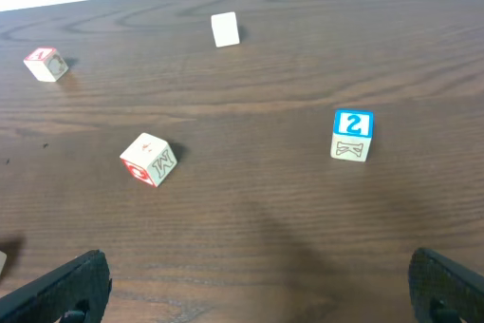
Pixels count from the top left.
Measure the width of the plain pale cube near (224, 25) from the image.
A: 0.062 metres
B: 0.031 metres
B: 0.031 metres
What's the distance from my viewpoint to the plain pale cube near (224, 25)?
A: 0.274 metres
B: 0.386 metres
B: 0.386 metres
